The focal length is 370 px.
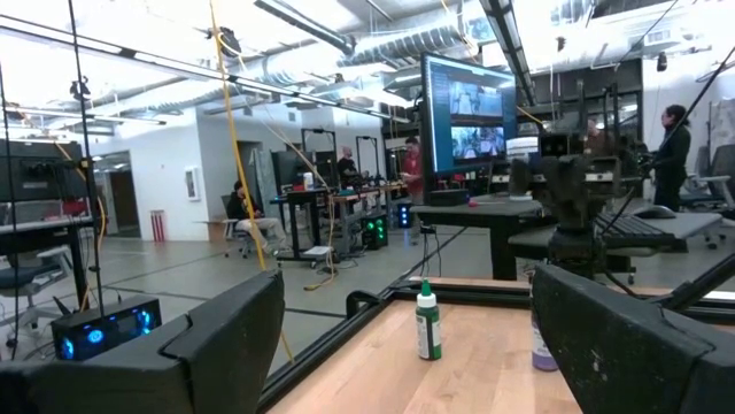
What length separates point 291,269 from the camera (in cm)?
434.4

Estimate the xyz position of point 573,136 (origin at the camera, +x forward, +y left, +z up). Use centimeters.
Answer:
(55.6, -30.5, 11.2)

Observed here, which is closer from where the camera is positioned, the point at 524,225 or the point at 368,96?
the point at 524,225

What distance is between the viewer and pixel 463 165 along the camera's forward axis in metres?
1.35

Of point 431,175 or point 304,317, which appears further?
point 304,317

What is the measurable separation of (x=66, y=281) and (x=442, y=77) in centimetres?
396.7

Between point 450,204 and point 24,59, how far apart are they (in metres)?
5.06

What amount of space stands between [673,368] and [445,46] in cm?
467.2

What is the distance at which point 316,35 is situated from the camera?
158.39 inches

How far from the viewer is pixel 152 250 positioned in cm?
564.5

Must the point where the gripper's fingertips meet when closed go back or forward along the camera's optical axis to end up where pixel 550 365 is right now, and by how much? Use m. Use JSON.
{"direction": "forward", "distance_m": 0.391}

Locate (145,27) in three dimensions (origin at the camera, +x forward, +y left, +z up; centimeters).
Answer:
(392.6, 240.7, 195.6)

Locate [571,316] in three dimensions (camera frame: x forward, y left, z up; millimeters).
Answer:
(86, -47, -25)

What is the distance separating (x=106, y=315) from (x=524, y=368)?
2415 millimetres

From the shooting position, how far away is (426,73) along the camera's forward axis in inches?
46.98

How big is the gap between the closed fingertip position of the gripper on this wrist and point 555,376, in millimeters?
484

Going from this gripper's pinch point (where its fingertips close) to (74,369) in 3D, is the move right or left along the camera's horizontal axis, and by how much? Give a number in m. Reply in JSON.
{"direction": "left", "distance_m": 0.042}

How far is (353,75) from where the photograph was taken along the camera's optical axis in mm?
5263

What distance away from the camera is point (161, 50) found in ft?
14.51

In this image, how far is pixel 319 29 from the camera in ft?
12.98

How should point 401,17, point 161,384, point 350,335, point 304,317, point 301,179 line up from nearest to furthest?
1. point 161,384
2. point 350,335
3. point 304,317
4. point 401,17
5. point 301,179

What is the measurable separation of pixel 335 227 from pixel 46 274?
2.90 meters

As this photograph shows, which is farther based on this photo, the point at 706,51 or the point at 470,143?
the point at 706,51

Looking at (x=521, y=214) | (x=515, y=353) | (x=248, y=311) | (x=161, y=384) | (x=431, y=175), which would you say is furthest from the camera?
(x=431, y=175)

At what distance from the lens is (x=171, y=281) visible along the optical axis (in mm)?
4059

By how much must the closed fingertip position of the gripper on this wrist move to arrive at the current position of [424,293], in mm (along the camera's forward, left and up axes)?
(450, -70, -106)

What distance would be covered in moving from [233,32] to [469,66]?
3.83 m
